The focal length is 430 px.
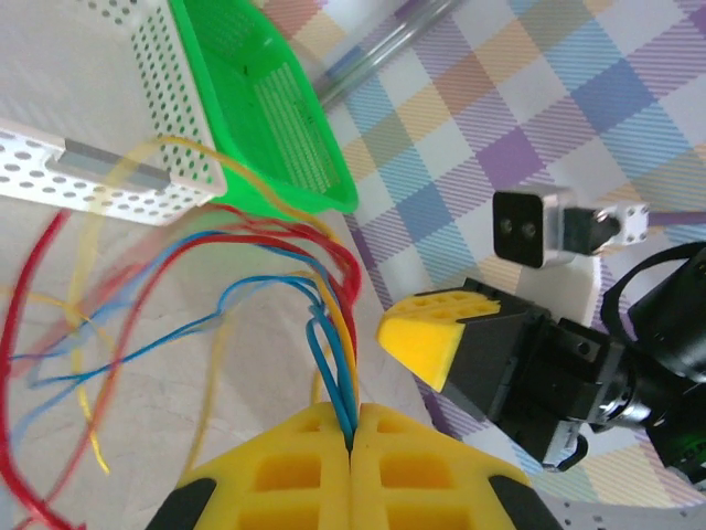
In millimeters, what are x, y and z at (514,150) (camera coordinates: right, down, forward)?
(292, -201, 750)

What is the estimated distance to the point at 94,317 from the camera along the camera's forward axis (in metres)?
0.328

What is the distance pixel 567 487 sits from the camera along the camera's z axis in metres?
0.678

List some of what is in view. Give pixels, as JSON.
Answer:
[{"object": "cables", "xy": [343, 266]}]

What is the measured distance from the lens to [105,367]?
12.47 inches

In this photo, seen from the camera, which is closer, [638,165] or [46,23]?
[46,23]

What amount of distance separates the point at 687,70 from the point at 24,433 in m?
0.879

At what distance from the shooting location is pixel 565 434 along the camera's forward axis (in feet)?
0.669

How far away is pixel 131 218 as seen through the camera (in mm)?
394

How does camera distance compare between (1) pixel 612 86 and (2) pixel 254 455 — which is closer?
(2) pixel 254 455

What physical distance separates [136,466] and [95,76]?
38.7 cm

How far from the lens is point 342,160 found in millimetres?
654

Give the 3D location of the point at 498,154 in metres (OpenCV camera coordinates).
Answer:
(0.267, -0.199, 0.763)

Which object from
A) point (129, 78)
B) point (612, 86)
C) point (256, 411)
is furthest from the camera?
point (612, 86)

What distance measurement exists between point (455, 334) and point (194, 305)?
294 mm

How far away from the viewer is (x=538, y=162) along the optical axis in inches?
28.71

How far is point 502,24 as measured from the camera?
2.532 feet

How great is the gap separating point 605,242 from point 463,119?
0.647 metres
